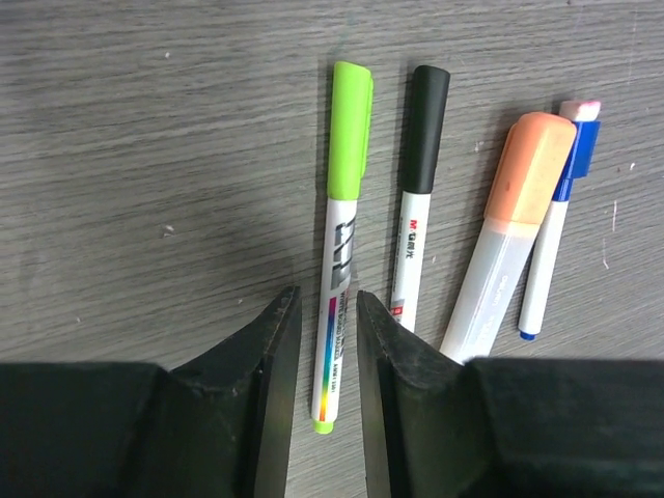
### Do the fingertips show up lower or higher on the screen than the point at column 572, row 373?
In the photo, the fingertips appear higher than the point at column 572, row 373.

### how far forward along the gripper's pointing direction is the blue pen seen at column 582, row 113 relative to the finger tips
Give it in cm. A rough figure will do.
Something like 6 centimeters.

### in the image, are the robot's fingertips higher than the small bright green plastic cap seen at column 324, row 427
Yes.

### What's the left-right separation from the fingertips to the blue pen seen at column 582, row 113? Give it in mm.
97 millimeters right.

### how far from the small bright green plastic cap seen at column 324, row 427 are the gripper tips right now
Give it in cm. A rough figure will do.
Something like 6 centimeters.

